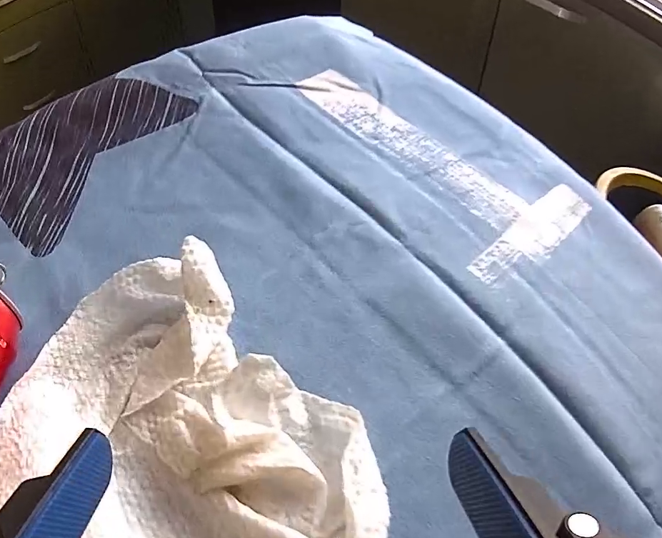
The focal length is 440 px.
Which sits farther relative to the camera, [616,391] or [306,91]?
[306,91]

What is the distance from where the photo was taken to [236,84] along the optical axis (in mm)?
290

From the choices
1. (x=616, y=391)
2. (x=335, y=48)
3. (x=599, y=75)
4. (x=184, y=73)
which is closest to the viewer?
(x=616, y=391)

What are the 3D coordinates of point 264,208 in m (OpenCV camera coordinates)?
(-0.034, -0.032, 0.229)

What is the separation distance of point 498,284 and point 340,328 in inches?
3.36

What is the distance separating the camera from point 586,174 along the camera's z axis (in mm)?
710

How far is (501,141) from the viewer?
11.28 inches

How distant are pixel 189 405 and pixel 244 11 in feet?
4.488

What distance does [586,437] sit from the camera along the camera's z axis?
0.163 metres

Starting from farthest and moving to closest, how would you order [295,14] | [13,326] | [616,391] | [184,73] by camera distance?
[295,14] > [184,73] > [616,391] > [13,326]

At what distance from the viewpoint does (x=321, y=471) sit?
0.137 m

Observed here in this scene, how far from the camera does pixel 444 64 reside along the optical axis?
2.722 ft

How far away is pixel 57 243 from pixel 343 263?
0.155m

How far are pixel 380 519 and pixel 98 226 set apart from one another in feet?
0.661

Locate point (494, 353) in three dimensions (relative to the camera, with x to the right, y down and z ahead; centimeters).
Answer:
(7.4, 3.6, 18.6)

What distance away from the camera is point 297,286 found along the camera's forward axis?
20.0 cm

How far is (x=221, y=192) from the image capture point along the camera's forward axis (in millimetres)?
235

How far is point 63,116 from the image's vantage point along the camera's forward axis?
25.0cm

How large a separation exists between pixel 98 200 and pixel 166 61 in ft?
0.433

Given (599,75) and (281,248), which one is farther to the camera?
(599,75)

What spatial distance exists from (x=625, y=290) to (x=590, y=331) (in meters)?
0.049

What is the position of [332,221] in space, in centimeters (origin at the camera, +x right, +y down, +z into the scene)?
(0.1, -2.5, 22.6)

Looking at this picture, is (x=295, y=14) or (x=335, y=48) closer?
(x=335, y=48)
